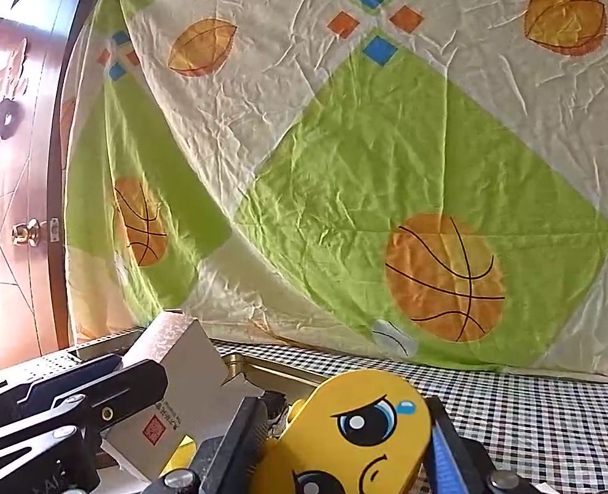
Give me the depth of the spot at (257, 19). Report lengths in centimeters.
53.4 centimeters.
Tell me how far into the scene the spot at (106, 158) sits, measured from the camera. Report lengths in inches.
Around 26.5 inches.
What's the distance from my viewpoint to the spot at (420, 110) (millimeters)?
It's 448 millimeters away.
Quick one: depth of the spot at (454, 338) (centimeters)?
I'd estimate 44.6 centimeters.
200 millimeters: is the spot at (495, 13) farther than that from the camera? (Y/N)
Y.
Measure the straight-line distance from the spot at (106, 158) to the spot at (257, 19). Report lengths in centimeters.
~38.9 centimeters
